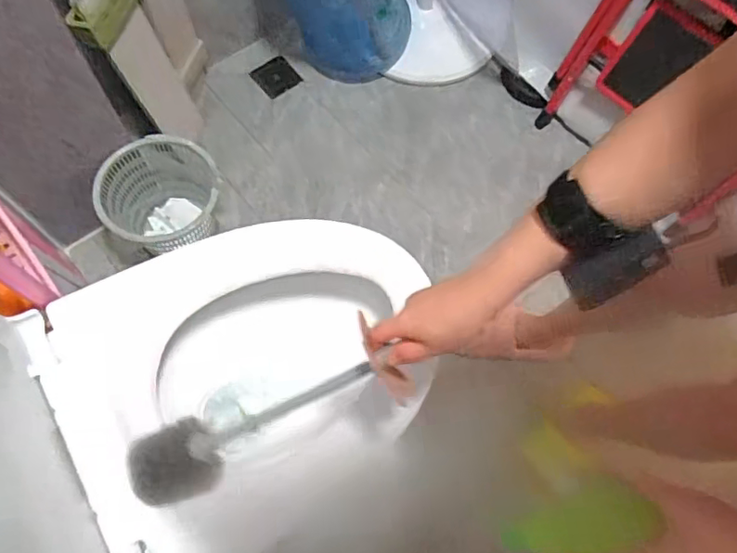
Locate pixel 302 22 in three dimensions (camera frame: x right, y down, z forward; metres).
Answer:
(-0.148, -0.567, 1.223)

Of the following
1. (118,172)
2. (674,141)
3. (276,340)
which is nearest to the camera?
(674,141)

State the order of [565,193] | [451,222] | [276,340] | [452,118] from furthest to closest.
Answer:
[452,118] → [451,222] → [276,340] → [565,193]

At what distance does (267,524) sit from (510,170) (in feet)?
3.185

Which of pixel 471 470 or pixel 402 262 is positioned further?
pixel 471 470

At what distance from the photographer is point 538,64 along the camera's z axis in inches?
51.08

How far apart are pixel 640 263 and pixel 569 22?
1.061 metres

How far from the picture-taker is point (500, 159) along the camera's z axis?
132.5 cm

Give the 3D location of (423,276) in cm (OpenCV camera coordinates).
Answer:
(7.6, 0.1, 74.9)

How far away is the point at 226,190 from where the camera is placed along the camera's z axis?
4.273 ft

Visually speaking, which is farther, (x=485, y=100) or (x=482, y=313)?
(x=485, y=100)

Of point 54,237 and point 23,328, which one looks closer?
point 23,328

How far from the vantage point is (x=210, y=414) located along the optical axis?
0.861m

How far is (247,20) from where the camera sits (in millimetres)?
1374

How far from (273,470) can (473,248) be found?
27.46 inches

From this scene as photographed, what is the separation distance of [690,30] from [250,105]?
3.135 feet

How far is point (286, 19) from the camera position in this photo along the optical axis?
1.425 metres

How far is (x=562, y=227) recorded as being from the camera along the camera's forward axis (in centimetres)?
40.7

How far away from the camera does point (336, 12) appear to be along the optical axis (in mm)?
1222

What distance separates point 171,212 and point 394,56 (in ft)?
2.215

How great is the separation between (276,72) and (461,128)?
50.0 centimetres

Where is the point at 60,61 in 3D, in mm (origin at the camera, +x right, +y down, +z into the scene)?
(-461, -322, 821)

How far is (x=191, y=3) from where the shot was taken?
1.246 metres
